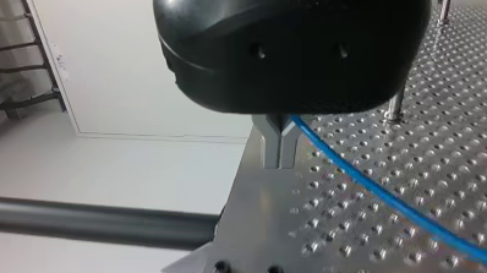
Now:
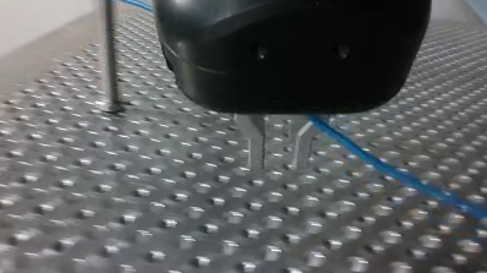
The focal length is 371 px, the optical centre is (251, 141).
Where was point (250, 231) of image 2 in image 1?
out of view
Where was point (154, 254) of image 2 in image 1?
out of view
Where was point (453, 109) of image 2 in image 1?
out of view
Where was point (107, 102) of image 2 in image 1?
[391, 112]
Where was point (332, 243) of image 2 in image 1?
out of view
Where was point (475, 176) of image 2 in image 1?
out of view
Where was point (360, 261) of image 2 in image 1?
out of view
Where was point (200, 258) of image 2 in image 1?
out of view
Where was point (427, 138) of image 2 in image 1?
out of view
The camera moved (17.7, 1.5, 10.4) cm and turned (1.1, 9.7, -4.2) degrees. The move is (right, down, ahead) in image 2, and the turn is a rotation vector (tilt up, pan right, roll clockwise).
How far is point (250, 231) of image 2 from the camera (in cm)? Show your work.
In image 1: out of view, so can't triangulate
Estimated depth ≈ 18.1 cm
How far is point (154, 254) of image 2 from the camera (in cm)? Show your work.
In image 1: out of view, so can't triangulate
Estimated depth ≈ 16.4 cm
